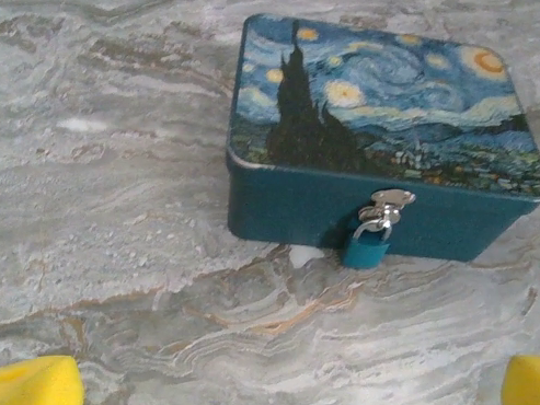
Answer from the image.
Operator: how much left or right till im lined up with the tiny teal padlock at (368,243)
A: 4.6cm to the right B: 4.6cm to the left
Robot: A
Operator: To center the gripper's aim on the box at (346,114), which vertical direction in the camera picture?
A: up B: down
Robot: A
Operator: Along the approach direction, how far must the gripper still advance to reach the tiny teal padlock at (368,243)?
A: 30.0cm B: 15.1cm
Robot: B
